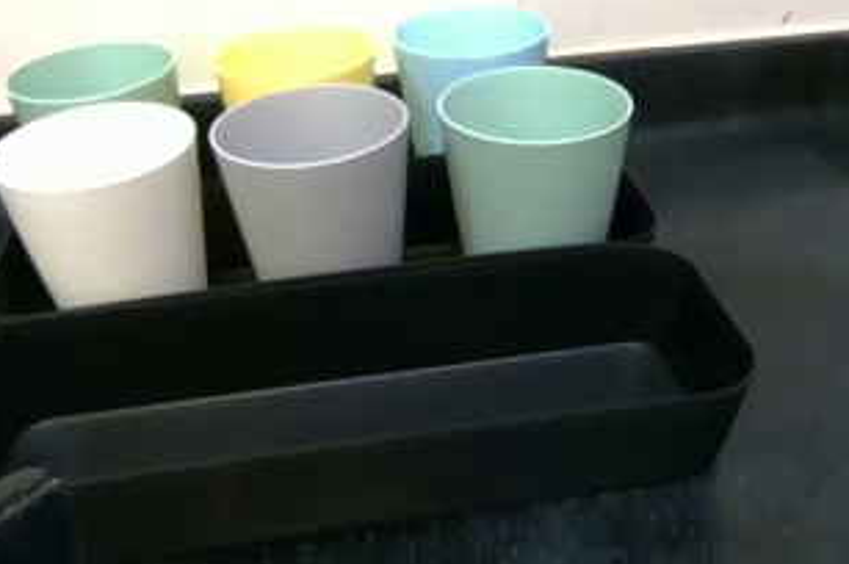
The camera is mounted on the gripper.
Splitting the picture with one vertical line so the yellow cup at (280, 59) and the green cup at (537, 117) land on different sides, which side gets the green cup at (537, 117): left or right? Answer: right
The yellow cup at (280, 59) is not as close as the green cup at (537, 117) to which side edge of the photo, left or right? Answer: right
